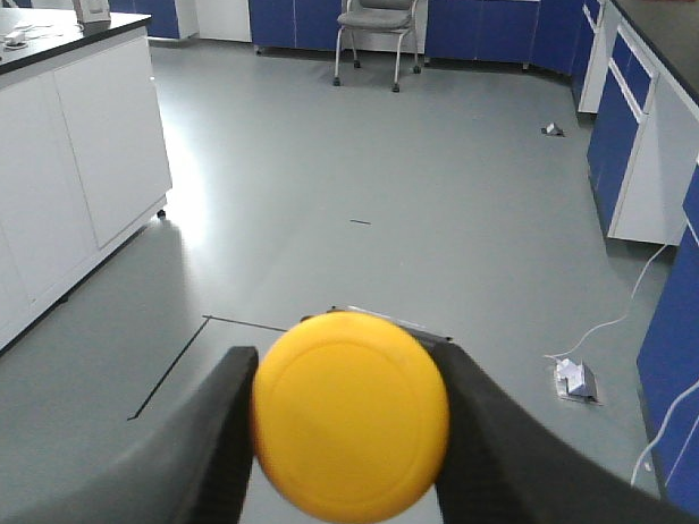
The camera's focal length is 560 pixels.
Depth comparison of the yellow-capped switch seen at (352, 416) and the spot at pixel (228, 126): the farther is the spot at pixel (228, 126).
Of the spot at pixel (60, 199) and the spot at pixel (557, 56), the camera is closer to the spot at pixel (60, 199).
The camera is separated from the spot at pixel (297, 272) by 2.05 metres.
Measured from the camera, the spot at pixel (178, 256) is 2.16 metres away.
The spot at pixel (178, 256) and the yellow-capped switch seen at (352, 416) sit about 2.16 metres from each other.
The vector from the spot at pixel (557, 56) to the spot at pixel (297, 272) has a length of 3.01 metres.
